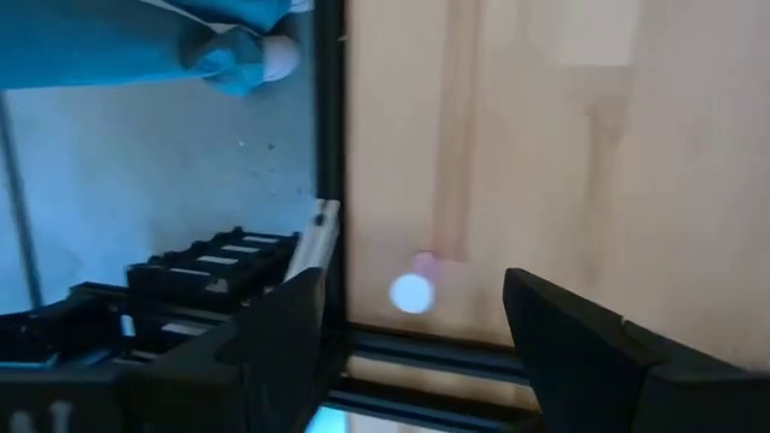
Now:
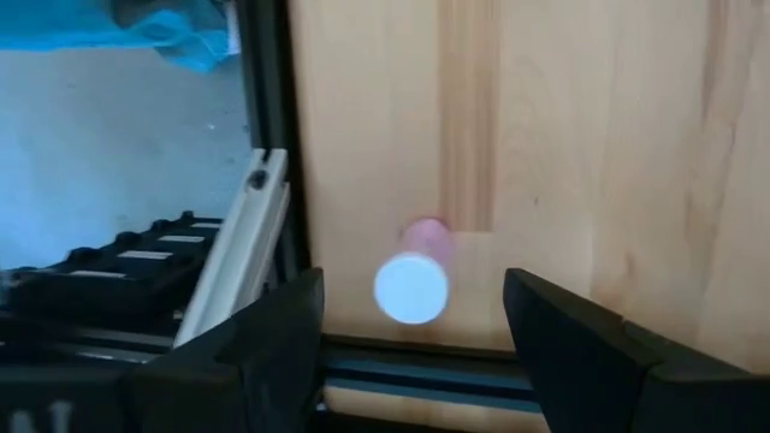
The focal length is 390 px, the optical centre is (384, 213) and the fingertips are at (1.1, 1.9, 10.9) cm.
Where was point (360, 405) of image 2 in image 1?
[372, 373]
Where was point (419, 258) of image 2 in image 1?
[418, 276]
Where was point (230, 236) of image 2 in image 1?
[303, 255]
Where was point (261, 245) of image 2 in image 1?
[322, 263]
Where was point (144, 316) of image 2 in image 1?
[226, 303]
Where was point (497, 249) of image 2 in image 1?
[467, 273]
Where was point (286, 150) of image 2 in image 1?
[338, 201]
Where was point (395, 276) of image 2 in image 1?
[403, 287]
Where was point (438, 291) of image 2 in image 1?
[429, 299]
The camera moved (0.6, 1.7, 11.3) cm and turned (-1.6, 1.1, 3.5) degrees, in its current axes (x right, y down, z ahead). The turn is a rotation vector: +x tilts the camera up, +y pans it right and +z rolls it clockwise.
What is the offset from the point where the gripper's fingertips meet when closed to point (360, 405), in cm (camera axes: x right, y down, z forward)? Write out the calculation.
Match in image 1: (372, 373)
Lens distortion: small
Without the rotation = (372, 373) rotated by (1.6, -1.1, -3.5) degrees = (374, 361)
Parallax in y = 361 - 405 = -44 px
Pixels from centre = 361 - 213 = 148 px
Depth = (focal length * move down - pixels from centre * move ahead) / parallax = (390 * 1.7 - 148 * 11.3) / (-44) = (663 - 1672.4) / (-44) = -1009.4 / (-44) = 22.9 cm
Right of the camera ~ -1.4 cm
Down from the camera ~ 11.4 cm
Offset = (right, down, depth) - fingertips = (-1.4, 11.4, 22.9) - (1.1, 1.9, 10.9) = (-2.5, 9.5, 12.0) cm
Between the fingers? no
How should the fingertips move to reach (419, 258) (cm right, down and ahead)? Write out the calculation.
Match in image 1: (418, 276)
Lens distortion: small
Without the rotation = (418, 276) rotated by (1.6, -1.1, -3.5) degrees = (414, 263)
Parallax in x = 414 - 419 = -5 px, too small to triangulate
Depth ~ 13.4 cm
Right of the camera = (x - centre x) * depth / focal length = (419 - 384) * 13.4 / 390 = 1.2 cm
Down from the camera = (y - centre y) * depth / focal length = (258 - 213) * 13.4 / 390 = 1.5 cm
Offset = (right, down, depth) - fingertips = (1.2, 1.5, 13.4) - (1.1, 1.9, 10.9) = (0.1, -0.4, 2.5) cm
Between the fingers? no
